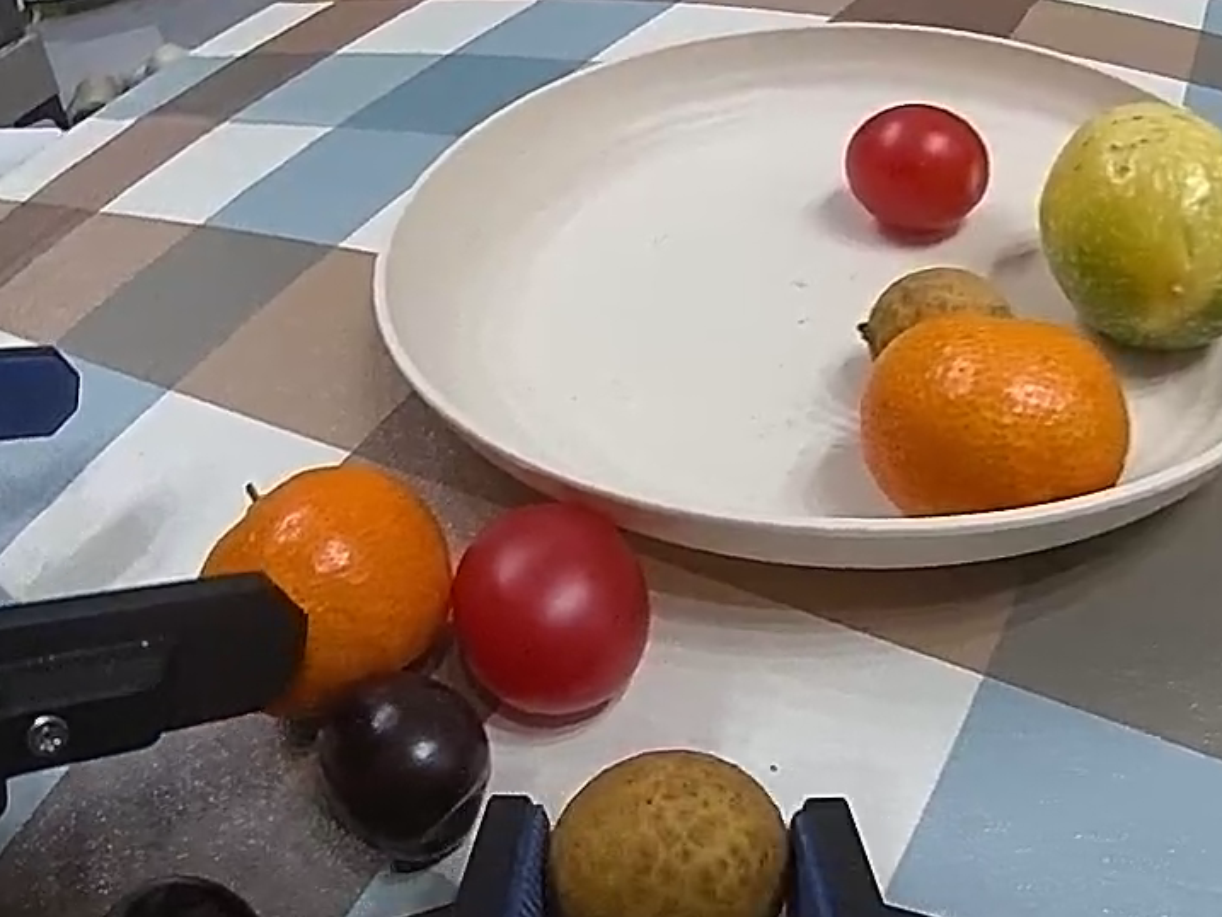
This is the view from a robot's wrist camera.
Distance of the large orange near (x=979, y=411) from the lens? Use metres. 0.141 metres.
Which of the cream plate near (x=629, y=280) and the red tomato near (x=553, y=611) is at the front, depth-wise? The red tomato.
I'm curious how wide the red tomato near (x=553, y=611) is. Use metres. 0.027 metres.
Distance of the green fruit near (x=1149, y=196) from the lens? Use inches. 6.5 inches.
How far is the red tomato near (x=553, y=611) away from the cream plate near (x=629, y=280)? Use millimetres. 114 millimetres.
